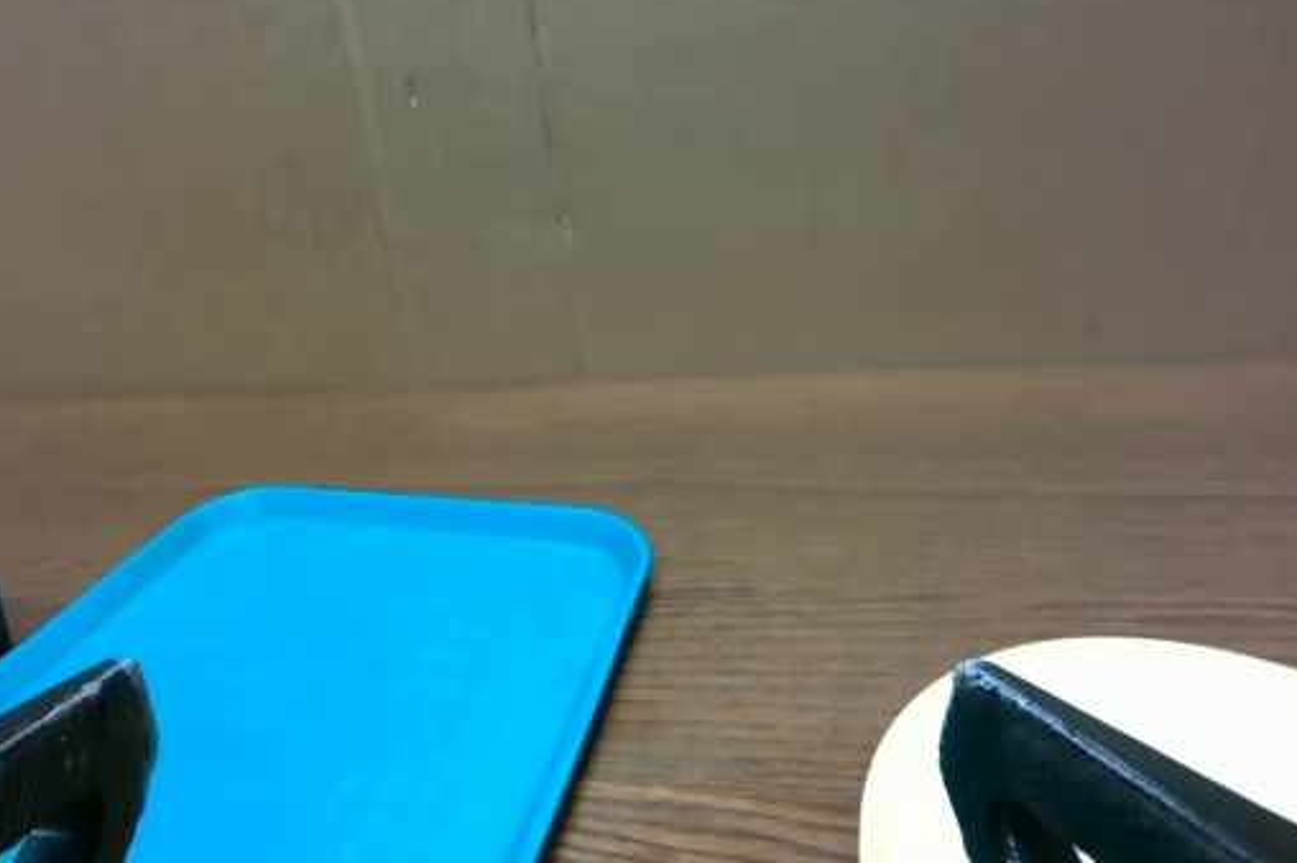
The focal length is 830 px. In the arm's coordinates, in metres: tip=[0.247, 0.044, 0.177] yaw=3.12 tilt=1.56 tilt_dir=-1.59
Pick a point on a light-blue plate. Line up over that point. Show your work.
Light-blue plate: at (374, 637)
Going straight down, the gripper lands: below the picture
Offset right in the picture: about -0.113 m
Offset up in the picture: about 0.242 m
Picture right, in the arm's axes = (cos(yaw), sin(yaw)) = (cos(3.12), sin(3.12)) = (-1.000, 0.022)
Picture up, in the arm's axes = (-sin(yaw), cos(yaw)) = (-0.022, -1.000)
Move = offset right * picture right + offset up * picture up = -0.113 * (-1.000, 0.022) + 0.242 * (-0.022, -1.000) = (0.108, -0.244) m
Target = tip + move = (0.247, 0.044) + (0.108, -0.244) = (0.355, -0.200) m
Distance to move = sqrt(0.108^2 + (-0.244)^2) = 0.267 m
Lined up to begin with (within 0.02 m)? 0.267 >= 0.02, so no
